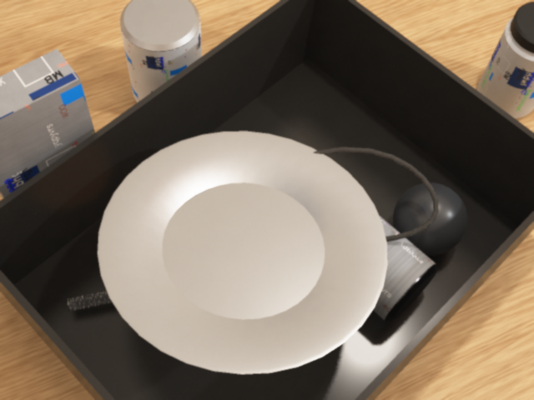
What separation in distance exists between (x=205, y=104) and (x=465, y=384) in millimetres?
346

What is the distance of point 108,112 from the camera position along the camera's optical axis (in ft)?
2.486

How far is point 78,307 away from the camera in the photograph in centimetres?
63.8

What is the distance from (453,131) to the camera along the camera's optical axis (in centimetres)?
69.2

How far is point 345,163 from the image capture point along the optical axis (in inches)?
29.02

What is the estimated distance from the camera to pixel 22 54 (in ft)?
2.587

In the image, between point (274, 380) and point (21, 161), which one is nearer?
point (21, 161)

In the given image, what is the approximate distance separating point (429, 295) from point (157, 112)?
29.6 cm

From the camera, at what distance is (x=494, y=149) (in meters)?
0.665

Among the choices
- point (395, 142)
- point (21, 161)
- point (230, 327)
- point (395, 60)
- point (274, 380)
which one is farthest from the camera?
point (395, 142)

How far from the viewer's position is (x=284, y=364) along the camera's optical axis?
519 mm

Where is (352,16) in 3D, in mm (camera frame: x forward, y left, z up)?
(696, -81, 174)

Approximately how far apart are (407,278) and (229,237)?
15.2cm

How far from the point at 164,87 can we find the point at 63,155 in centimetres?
10.3

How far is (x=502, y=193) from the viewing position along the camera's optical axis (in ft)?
2.286

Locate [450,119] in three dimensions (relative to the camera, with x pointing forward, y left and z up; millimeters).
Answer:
(685, -171, 75)

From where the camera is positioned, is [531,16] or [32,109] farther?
[531,16]
